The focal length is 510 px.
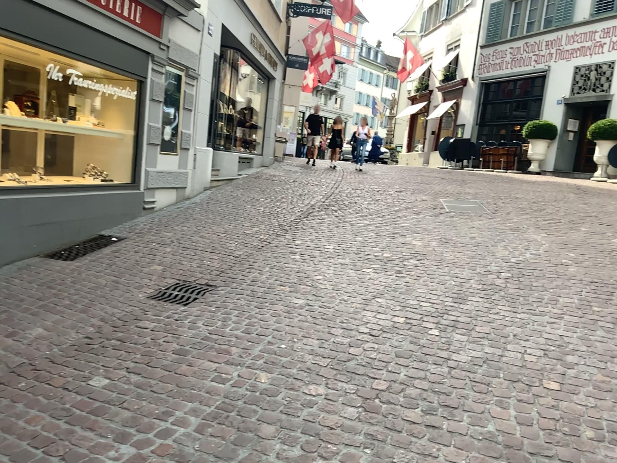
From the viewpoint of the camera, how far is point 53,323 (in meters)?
3.40

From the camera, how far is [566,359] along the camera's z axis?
123 inches

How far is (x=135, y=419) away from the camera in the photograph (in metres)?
2.35

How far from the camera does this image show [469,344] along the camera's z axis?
3.28 m

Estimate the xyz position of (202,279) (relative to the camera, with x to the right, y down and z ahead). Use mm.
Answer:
(-903, 429, 4598)

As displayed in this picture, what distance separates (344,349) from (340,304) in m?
0.85

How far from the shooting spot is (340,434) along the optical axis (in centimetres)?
227

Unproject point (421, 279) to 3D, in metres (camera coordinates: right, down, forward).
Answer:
(1.09, 0.44, 4.75)

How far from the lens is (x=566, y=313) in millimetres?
3928

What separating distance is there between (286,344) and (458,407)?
110 centimetres

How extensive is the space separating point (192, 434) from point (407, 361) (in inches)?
52.8

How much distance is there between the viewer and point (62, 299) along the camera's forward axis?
150 inches

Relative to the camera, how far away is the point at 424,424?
7.80ft

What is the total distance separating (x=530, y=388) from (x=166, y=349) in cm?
206

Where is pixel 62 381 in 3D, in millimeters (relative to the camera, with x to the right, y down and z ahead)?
(-1255, 777, 2682)

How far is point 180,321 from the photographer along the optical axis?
11.7ft

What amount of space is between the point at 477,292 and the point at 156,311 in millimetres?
2635

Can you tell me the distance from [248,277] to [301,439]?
8.51 ft
